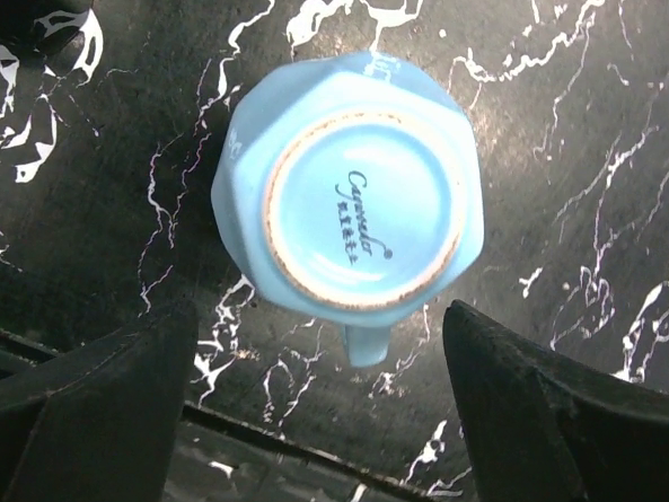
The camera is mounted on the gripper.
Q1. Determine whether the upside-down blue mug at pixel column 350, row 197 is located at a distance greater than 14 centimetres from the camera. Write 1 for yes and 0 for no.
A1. 0

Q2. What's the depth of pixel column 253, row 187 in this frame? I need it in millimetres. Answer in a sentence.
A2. Relative to the camera, pixel column 253, row 187 sits at a depth of 107 millimetres.

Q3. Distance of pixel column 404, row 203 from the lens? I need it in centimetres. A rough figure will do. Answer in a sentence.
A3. The range from the camera to pixel column 404, row 203 is 11 centimetres.

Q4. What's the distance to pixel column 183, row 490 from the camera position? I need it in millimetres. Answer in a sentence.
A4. The estimated depth of pixel column 183, row 490 from the camera is 260 millimetres.

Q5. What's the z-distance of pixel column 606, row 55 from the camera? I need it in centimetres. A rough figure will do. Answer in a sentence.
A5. The distance between the lens and pixel column 606, row 55 is 22 centimetres.

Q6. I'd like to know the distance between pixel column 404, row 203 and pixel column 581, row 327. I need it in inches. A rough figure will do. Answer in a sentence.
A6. Between pixel column 404, row 203 and pixel column 581, row 327, the distance is 7 inches.

